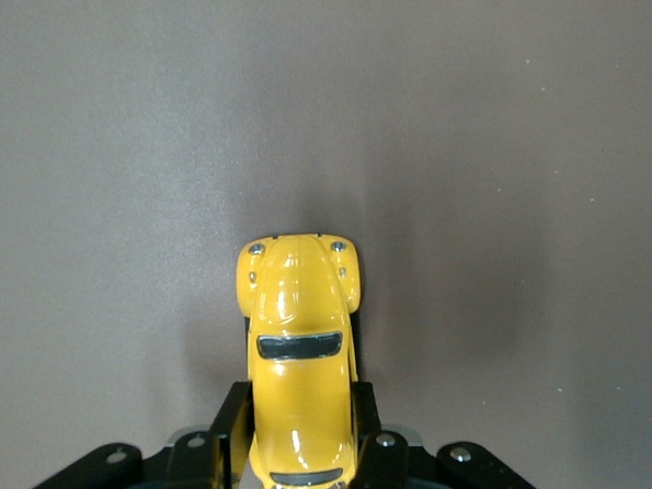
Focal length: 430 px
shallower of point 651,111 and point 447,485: point 447,485
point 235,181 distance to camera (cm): 17.3
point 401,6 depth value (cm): 17.3
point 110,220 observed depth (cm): 17.0
